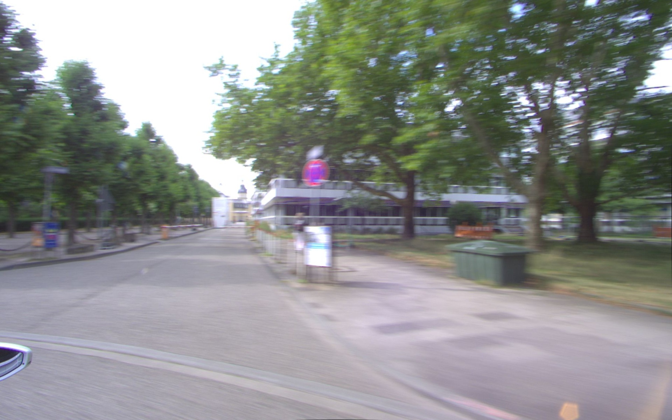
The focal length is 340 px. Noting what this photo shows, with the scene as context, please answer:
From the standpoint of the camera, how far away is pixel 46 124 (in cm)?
1292

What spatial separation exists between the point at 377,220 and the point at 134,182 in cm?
2369

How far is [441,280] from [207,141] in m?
13.2

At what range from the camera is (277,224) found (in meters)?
34.9

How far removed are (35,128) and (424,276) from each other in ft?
47.7

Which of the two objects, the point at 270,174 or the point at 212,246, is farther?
the point at 270,174

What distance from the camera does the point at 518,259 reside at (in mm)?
7218

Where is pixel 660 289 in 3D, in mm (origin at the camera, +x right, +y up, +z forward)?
(6458, -1408, 6856)

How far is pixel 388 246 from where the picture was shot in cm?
1850

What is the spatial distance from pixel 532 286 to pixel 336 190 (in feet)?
98.2

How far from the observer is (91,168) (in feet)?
60.0

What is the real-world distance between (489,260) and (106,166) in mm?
19520

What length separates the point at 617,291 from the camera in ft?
21.7

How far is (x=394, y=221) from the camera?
39189 mm

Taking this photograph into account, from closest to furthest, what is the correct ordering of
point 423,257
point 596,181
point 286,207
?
1. point 423,257
2. point 596,181
3. point 286,207

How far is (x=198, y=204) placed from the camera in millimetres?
53416

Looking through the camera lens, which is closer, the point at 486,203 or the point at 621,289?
the point at 621,289

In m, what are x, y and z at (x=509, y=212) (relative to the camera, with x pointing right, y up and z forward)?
(21.77, 0.51, 43.16)

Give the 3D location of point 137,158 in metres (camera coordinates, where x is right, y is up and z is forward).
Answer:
(-14.52, 4.05, 25.10)

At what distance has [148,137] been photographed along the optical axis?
3249cm

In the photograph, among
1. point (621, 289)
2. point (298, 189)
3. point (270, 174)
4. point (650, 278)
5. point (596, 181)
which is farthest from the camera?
point (298, 189)

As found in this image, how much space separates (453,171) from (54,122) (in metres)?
15.9

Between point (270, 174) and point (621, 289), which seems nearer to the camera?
point (621, 289)
